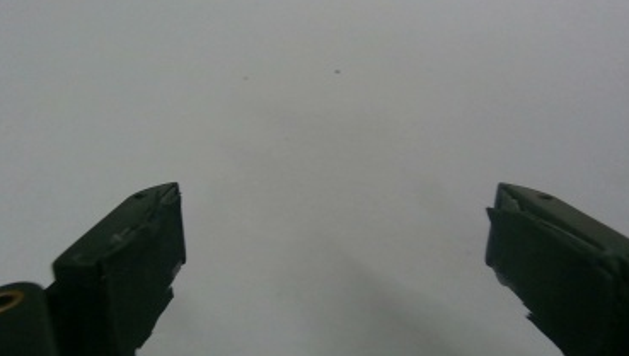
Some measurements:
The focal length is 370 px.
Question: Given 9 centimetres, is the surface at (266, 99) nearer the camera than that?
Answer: no

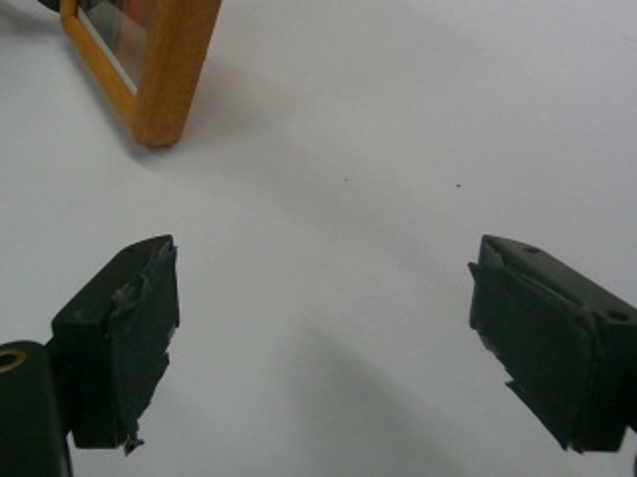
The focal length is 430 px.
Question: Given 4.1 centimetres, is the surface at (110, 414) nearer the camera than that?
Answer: no

